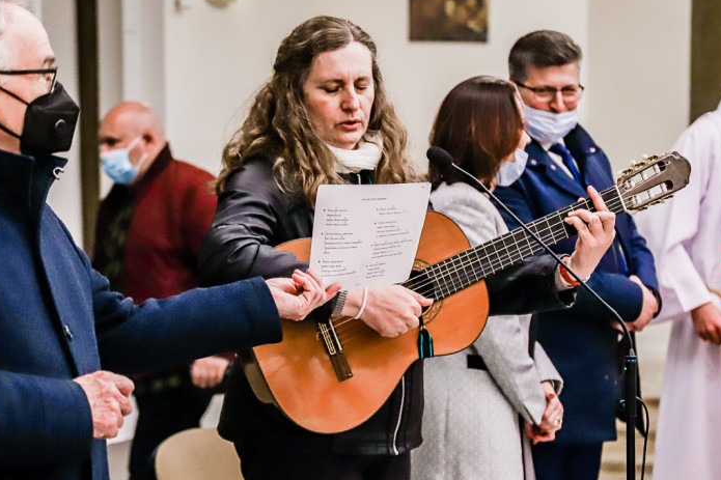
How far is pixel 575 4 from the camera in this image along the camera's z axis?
22.3ft

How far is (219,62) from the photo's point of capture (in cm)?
577

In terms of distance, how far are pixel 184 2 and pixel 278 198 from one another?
3.34 metres

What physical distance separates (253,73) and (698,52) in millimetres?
3428

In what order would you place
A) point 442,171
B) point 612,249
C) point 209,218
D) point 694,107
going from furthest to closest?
point 694,107 → point 209,218 → point 612,249 → point 442,171

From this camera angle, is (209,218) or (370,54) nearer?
(370,54)

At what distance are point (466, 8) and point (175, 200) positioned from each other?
10.4ft

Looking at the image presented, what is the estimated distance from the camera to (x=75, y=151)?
5411 millimetres

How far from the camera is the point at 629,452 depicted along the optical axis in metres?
2.26

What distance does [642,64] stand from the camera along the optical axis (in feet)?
23.8

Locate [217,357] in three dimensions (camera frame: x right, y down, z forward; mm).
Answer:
(-557, 456, 4062)

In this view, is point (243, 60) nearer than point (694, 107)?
Yes

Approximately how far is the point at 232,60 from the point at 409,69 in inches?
50.1

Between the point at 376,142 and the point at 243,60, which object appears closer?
the point at 376,142

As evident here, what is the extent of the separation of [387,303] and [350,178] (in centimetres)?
36

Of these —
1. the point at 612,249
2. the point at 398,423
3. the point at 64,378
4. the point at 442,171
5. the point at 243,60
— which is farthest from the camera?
the point at 243,60

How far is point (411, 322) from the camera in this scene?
7.62 feet

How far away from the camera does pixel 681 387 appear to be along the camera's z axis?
3.87m

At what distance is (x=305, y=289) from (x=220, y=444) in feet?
3.68

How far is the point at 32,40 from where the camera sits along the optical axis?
168cm

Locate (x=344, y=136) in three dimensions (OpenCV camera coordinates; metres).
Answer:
(-0.04, -0.25, 2.49)

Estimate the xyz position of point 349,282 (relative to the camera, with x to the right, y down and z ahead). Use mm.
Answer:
(-25, 93, 2286)

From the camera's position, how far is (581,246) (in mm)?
2513
